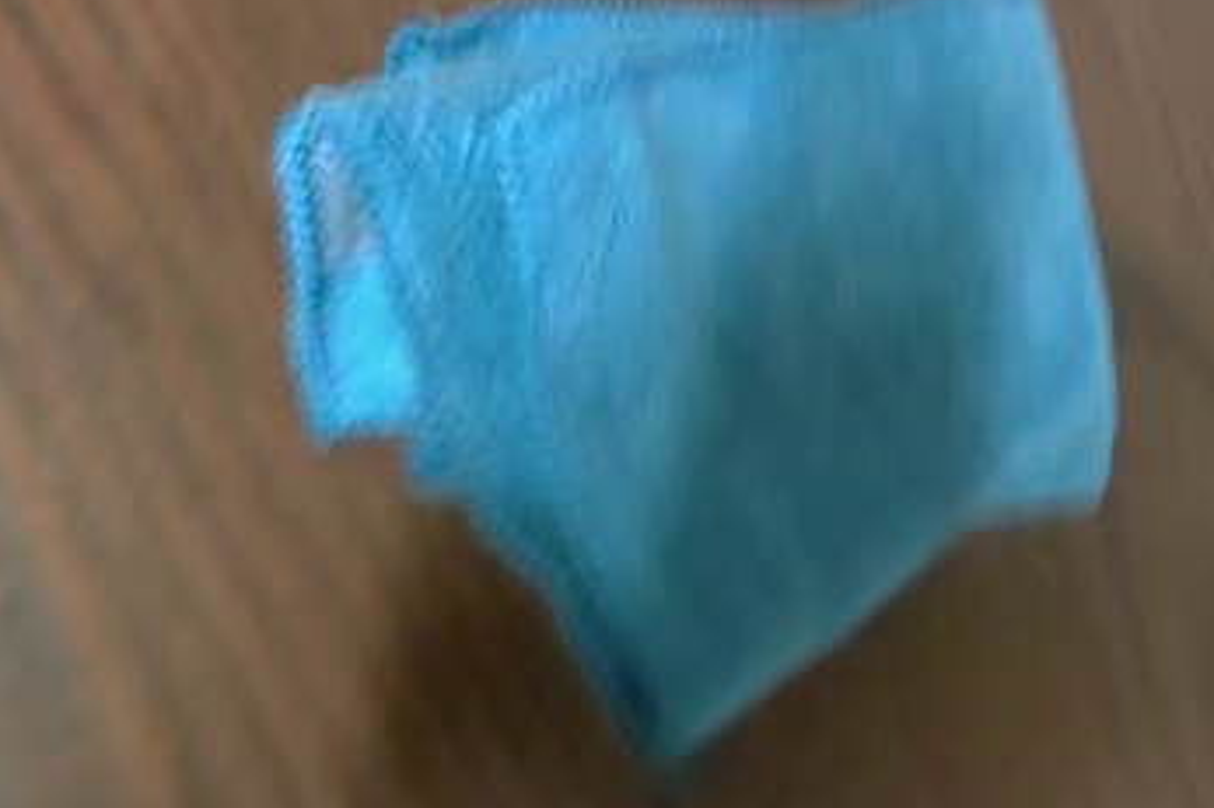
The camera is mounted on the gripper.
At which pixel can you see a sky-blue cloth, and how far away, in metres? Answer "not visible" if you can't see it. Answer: 718,334, 0.191 m
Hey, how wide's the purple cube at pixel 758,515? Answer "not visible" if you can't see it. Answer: not visible
